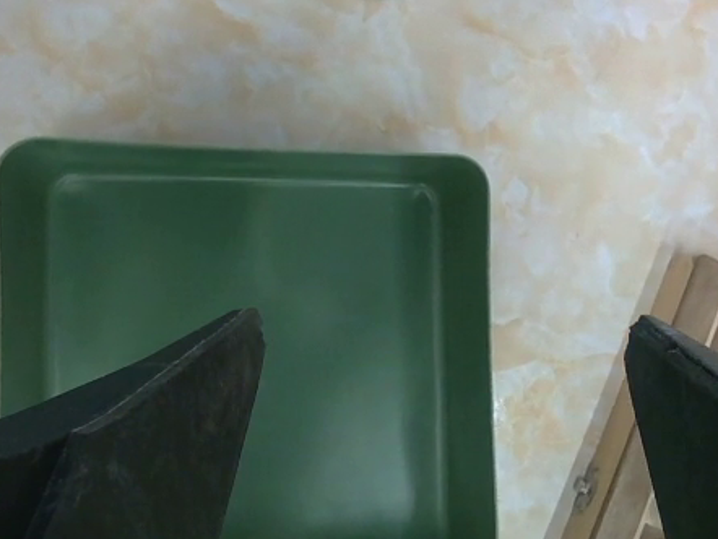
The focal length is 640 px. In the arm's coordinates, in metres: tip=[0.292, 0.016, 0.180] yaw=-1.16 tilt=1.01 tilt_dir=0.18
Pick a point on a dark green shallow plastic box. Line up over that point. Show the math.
Dark green shallow plastic box: pixel (359, 533)
Spot straight below the gripper: (325, 323)
Error right in the image ~ 0.018 m
Error up in the image ~ -0.101 m
Image right, in the arm's axes = (cos(yaw), sin(yaw)) = (cos(-1.16), sin(-1.16)) = (0.399, -0.917)
Image up, in the arm's axes = (-sin(yaw), cos(yaw)) = (0.917, 0.399)
Move = error right * image right + error up * image up = 0.018 * (0.399, -0.917) + (-0.101) * (0.917, 0.399) = (-0.085, -0.057) m
Target = tip + move = (0.292, 0.016) + (-0.085, -0.057) = (0.207, -0.041) m
Distance to move = sqrt((-0.085)**2 + (-0.057)**2) = 0.102 m
Lined up before the move (within 0.02 m)? 0.102 >= 0.02, so no
